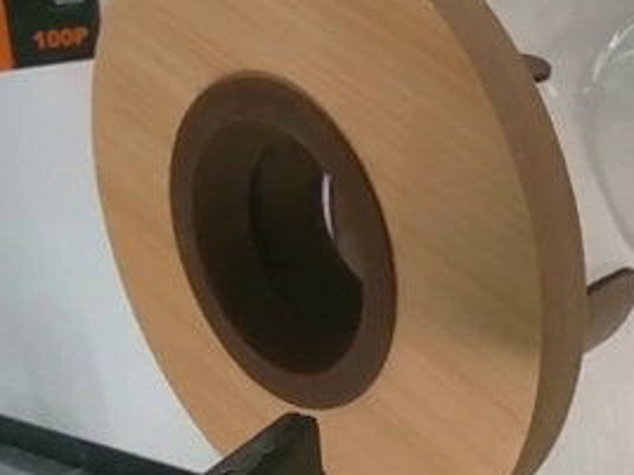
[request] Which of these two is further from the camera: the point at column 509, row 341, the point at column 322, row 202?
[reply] The point at column 322, row 202.
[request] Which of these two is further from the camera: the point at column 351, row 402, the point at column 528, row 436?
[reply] The point at column 351, row 402.
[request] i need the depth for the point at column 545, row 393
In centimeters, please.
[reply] 14.9 centimeters.
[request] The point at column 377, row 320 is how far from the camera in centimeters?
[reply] 17.0 centimeters.
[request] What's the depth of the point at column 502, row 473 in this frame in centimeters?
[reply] 15.7 centimeters.
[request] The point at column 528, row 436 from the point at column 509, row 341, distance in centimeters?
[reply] 1.6 centimeters.
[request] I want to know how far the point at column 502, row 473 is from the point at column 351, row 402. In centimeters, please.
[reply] 3.5 centimeters.
